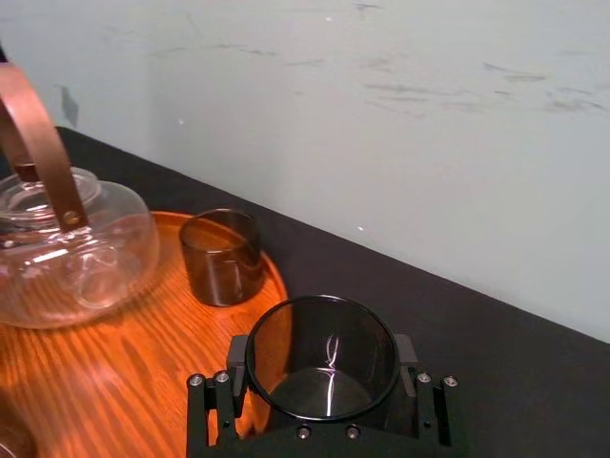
Q1. Which is at less depth: point (176, 104) or point (420, 71)?
A1. point (420, 71)

Q2. Give me the direct distance from point (54, 339) to the tray near (144, 354). Measure in m.
A2. 0.076m

